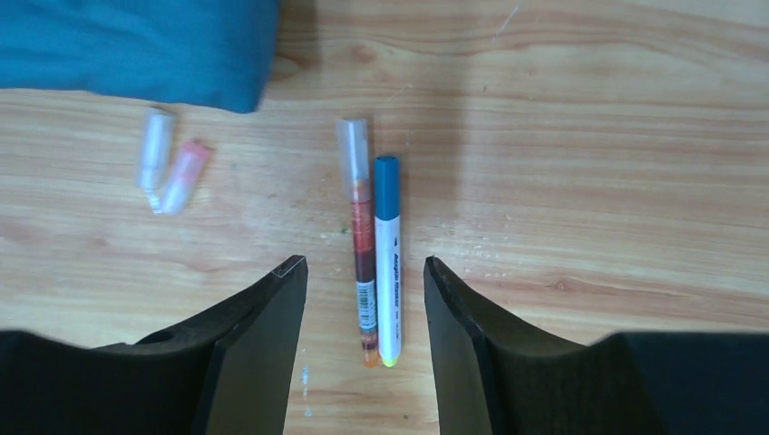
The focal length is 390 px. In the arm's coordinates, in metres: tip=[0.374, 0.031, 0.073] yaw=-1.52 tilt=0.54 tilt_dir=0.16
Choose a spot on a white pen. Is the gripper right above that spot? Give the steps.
White pen: pixel (389, 272)
Where the gripper would land: (376, 221)
Offset right in the image ≈ 0.008 m
Offset up in the image ≈ -0.027 m
Image right, in the arm's axes = (cos(yaw), sin(yaw)) = (cos(-1.52), sin(-1.52)) = (0.051, -0.999)
Image up, in the arm's axes = (-sin(yaw), cos(yaw)) = (0.999, 0.051)
Move = offset right × image right + offset up × image up = 0.008 × (0.051, -0.999) + (-0.027) × (0.999, 0.051) = (-0.027, -0.009) m
Target = tip + move = (0.374, 0.031) + (-0.027, -0.009) = (0.347, 0.022) m
Distance to move = √((-0.027)² + (-0.009)²) = 0.028 m
Lined up (within 0.02 m)? 0.028 ≥ 0.02, so no
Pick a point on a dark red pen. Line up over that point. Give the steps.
Dark red pen: pixel (362, 254)
Where the gripper would land: (376, 221)
Offset right in the image ≈ -0.007 m
Offset up in the image ≈ -0.020 m
Image right, in the arm's axes = (cos(yaw), sin(yaw)) = (cos(-1.52), sin(-1.52)) = (0.051, -0.999)
Image up, in the arm's axes = (-sin(yaw), cos(yaw)) = (0.999, 0.051)
Move = offset right × image right + offset up × image up = -0.007 × (0.051, -0.999) + (-0.020) × (0.999, 0.051) = (-0.020, 0.006) m
Target = tip + move = (0.374, 0.031) + (-0.020, 0.006) = (0.354, 0.037) m
Distance to move = √((-0.020)² + 0.006²) = 0.021 m
Already lined up (within 0.02 m)? 0.021 ≥ 0.02, so no
